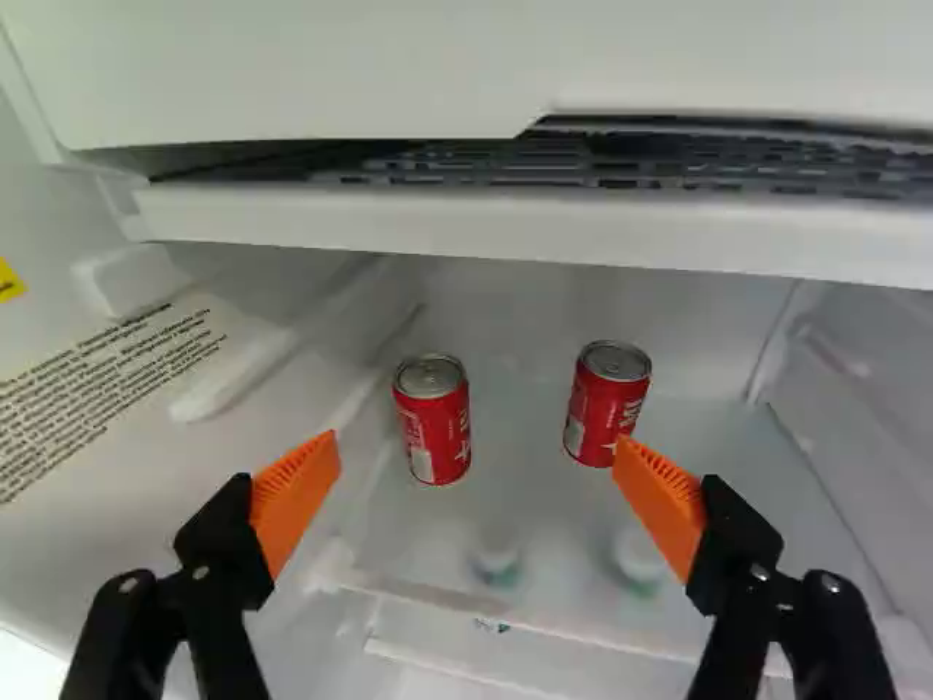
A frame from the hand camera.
Input: Which half of the photo should I crop off to keep the red can at [614, 371], left or right?
(A) right (B) left
Output: (B) left
Input: Which way should the red can at [614, 371] slide to get farther from the centre of the photo, left or right?
(A) left (B) right
Output: (B) right
